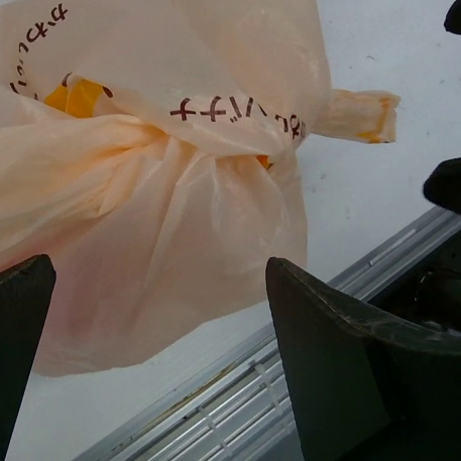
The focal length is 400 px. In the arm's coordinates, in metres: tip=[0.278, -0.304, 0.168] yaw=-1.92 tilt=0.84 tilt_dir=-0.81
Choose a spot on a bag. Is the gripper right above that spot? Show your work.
Bag: at (120, 122)
Where the gripper would land: (145, 260)
Error right in the picture ≈ -0.008 m
Error up in the picture ≈ 0.055 m
Picture right, in the arm's axes = (cos(yaw), sin(yaw)) = (cos(-1.92), sin(-1.92)) = (-0.342, -0.940)
Picture up, in the arm's axes = (-sin(yaw), cos(yaw)) = (0.940, -0.342)
Move = error right × picture right + error up × picture up = -0.008 × (-0.342, -0.940) + 0.055 × (0.940, -0.342) = (0.054, -0.011) m
Goal = tip + move = (0.278, -0.304) + (0.054, -0.011) = (0.332, -0.315) m
Distance to move = √(0.054² + (-0.011)²) = 0.055 m
Lined up (within 0.02 m)? 0.055 ≥ 0.02, so no
